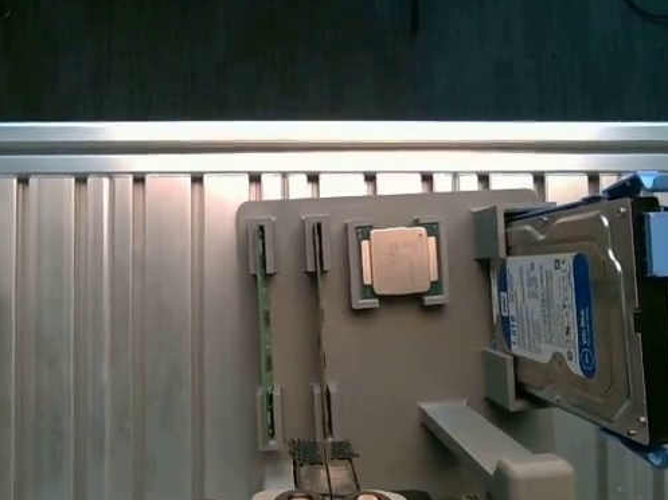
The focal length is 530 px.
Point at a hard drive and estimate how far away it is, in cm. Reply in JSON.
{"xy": [589, 284], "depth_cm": 24.2}
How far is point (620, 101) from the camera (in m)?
1.269
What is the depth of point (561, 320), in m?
0.267
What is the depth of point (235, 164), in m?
0.366
